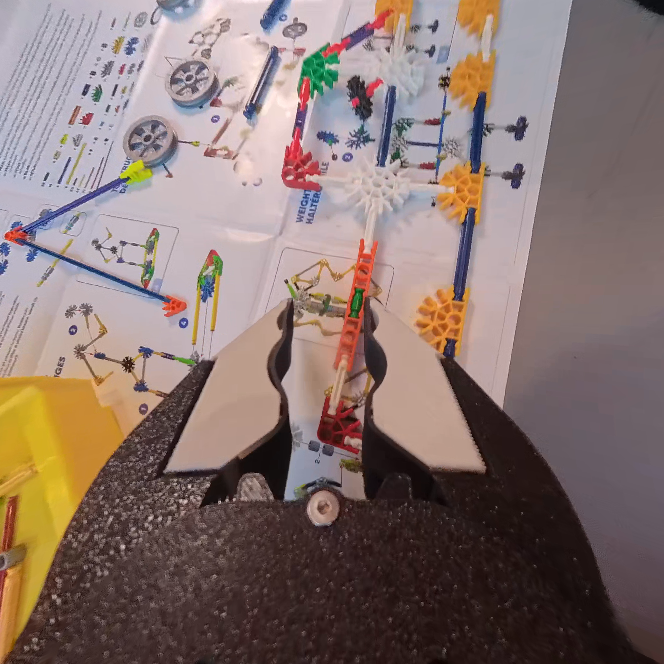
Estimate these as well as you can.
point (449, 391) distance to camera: 82 mm
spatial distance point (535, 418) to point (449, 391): 92 mm
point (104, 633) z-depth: 38 mm
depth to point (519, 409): 141 mm
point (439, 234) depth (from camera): 162 mm
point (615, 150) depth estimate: 154 mm
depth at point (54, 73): 232 mm
